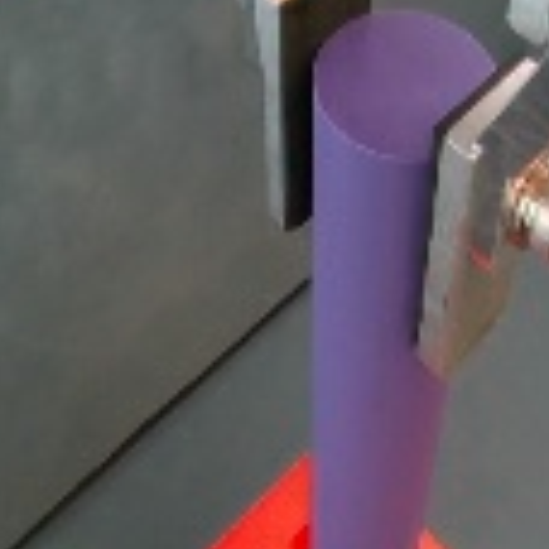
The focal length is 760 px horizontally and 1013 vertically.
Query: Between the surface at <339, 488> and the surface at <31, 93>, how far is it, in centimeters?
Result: 32.6 centimeters
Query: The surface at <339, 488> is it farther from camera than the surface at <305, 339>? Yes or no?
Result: No
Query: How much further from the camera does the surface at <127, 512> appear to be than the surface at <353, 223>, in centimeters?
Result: 29.9 centimeters
